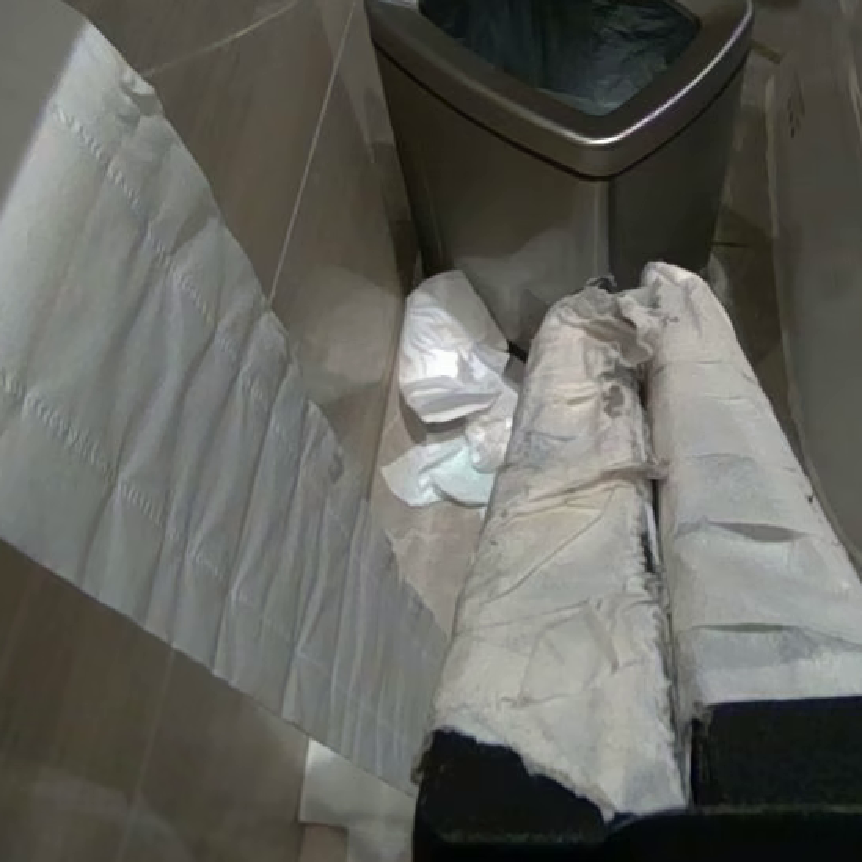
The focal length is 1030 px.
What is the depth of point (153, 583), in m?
0.233
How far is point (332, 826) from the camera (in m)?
0.663
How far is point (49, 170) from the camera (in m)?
0.191
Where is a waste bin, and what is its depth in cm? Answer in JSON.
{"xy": [561, 35], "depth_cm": 74.7}
